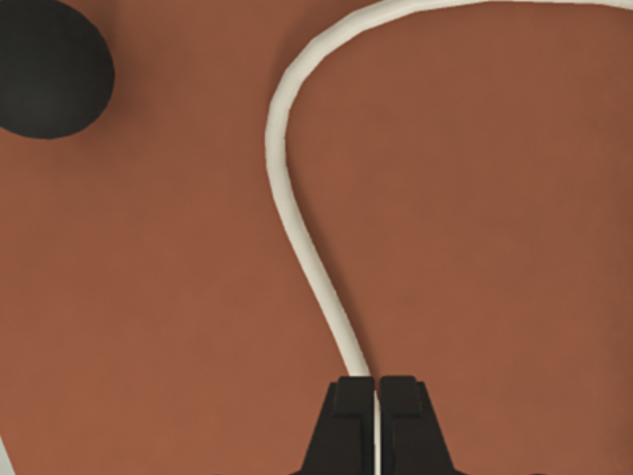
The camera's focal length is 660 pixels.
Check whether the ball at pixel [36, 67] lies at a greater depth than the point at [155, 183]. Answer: Nope.
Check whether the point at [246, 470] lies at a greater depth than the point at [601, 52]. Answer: Yep.
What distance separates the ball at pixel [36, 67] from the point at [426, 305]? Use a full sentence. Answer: Between the ball at pixel [36, 67] and the point at [426, 305], the distance is 14.2 centimeters.
